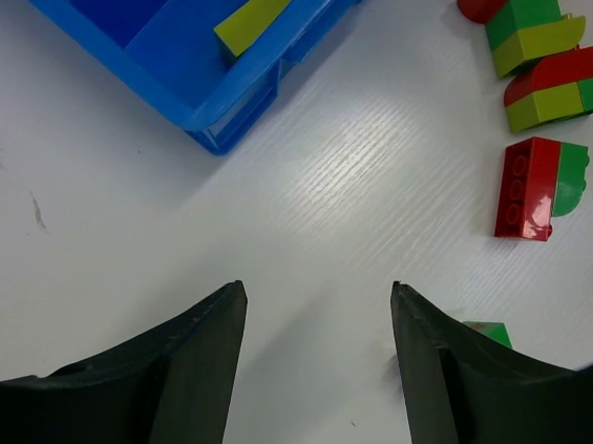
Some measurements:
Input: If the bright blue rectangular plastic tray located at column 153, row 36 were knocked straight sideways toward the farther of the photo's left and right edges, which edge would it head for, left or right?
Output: right
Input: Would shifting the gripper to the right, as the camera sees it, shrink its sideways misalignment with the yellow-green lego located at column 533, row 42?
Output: yes
